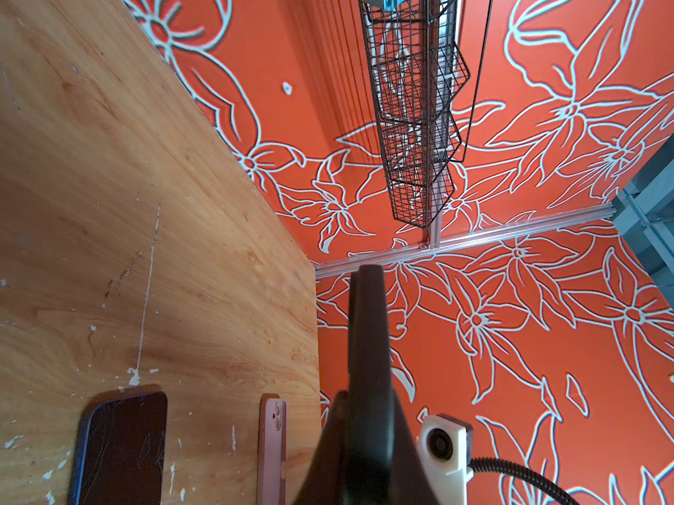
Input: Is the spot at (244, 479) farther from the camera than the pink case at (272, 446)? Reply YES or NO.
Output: NO.
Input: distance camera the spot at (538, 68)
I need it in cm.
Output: 45.0 cm.
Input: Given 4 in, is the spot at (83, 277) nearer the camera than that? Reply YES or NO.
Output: NO.
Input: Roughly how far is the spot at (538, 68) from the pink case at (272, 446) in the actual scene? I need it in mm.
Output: 736 mm.
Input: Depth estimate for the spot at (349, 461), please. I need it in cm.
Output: 6.4 cm.
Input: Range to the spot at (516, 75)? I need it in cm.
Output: 45.8 cm.
